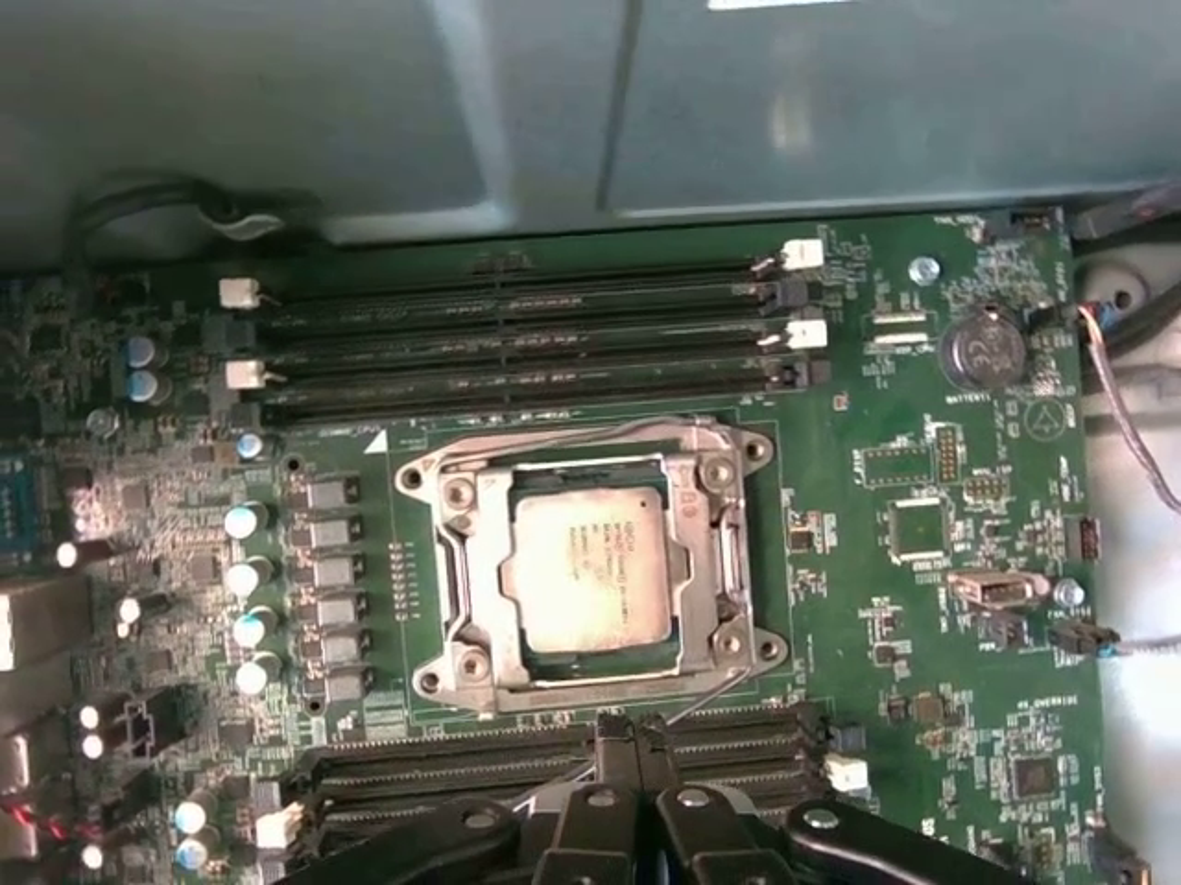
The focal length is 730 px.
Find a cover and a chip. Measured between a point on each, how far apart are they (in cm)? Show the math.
Cover: at (711, 555), depth ≈ 19.5 cm
Chip: at (591, 570), depth ≈ 19.3 cm
Difference in the image plane ≈ 3.2 cm
Depth difference = 19.5 - 19.3 = 0.2 cm
Total distance = √(difference in the image plane² + depth difference²) = √(3.2² + 0.2²) = 3.2 cm
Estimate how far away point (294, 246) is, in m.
0.20
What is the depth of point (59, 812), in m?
0.19
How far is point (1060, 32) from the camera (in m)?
0.12
